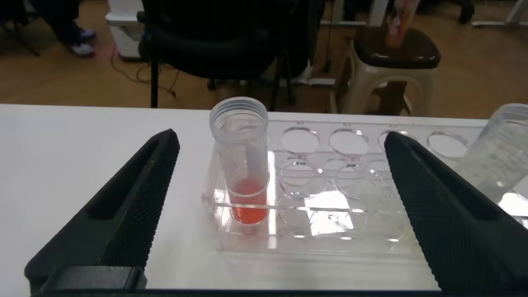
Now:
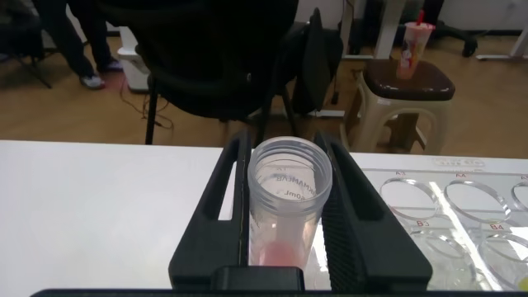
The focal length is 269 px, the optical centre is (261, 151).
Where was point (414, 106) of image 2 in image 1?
[400, 73]
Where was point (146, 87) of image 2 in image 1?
[137, 55]
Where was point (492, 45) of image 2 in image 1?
[489, 11]
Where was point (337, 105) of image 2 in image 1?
[329, 73]
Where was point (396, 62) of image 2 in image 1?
[386, 29]
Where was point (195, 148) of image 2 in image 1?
[188, 111]
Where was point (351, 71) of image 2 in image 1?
[345, 38]
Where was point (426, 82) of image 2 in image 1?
[414, 51]
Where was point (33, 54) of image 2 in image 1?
[15, 20]
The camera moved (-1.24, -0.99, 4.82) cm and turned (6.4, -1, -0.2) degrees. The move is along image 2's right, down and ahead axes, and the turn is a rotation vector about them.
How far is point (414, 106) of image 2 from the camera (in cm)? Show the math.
Match in image 1: (400, 73)
Lens distortion: small
Corrected for the turn = (400, 73) rotated by (-6.4, 1, 0.2) degrees = (403, 105)
Shift in x = 403 - 414 = -11 px
Pixels from centre = 403 - 261 = 142 px
Depth = (focal length * move right - pixels from centre * move ahead) / shift = (269 * (-1.24) - 142 * 4.82) / (-11) = (-333.56 - 684.44) / (-11) = -1018 / (-11) = 92.5 cm
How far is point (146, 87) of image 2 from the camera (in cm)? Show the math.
Match in image 1: (137, 55)
Lens distortion: small
Corrected for the turn = (137, 55) rotated by (-6.4, 1, 0.2) degrees = (147, 88)
Shift in x = 147 - 146 = 1 px, too small to triangulate
Depth by eye: about 185.8 cm
